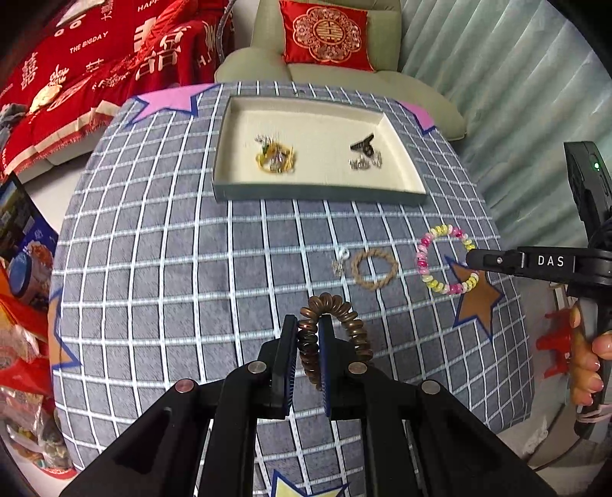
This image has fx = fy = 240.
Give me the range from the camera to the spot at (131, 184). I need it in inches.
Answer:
Its depth is about 9.6 inches.
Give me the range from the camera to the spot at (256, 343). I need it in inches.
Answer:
Its depth is about 8.3 inches.
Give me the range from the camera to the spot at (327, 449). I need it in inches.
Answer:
Its depth is about 7.1 inches.
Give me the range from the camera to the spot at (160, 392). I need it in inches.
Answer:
Its depth is about 6.7 inches.
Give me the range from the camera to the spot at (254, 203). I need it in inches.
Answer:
Its depth is about 10.6 inches.
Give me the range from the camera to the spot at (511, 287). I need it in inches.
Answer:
Its depth is about 12.6 inches.
